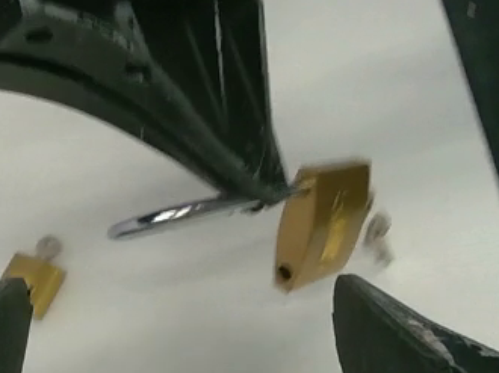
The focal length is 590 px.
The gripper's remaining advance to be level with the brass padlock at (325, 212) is 8 cm.
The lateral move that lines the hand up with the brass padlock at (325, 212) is 6 cm to the right.
